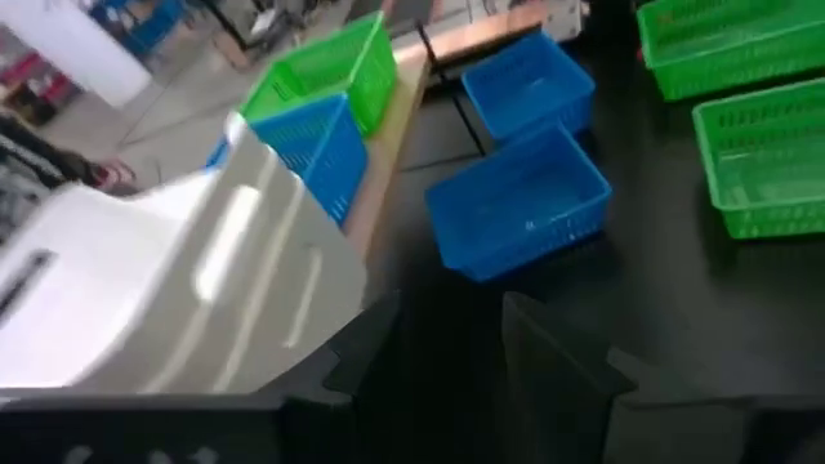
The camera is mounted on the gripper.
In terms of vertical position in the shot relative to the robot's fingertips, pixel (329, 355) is further down.
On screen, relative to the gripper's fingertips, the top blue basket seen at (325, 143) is higher.
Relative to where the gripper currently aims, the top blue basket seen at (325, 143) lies 7.6 cm left and 1.5 cm up.
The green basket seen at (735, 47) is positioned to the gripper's right.
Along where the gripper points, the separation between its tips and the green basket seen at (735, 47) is 32.8 cm.
